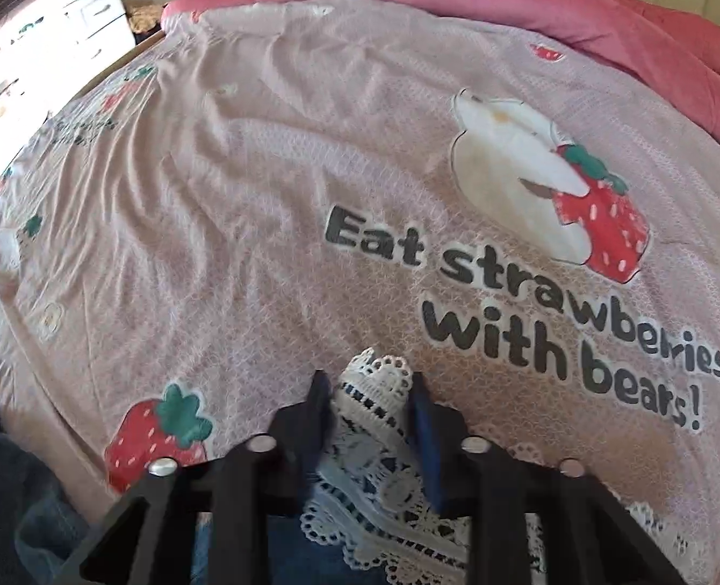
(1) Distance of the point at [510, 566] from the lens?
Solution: around 1.5 inches
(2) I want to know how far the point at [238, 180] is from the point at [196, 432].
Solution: around 5.8 inches
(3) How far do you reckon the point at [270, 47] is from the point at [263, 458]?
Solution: around 15.5 inches
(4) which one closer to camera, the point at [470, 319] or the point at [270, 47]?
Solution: the point at [470, 319]
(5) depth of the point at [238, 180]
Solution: around 7.5 inches
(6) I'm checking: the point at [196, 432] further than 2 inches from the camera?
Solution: yes
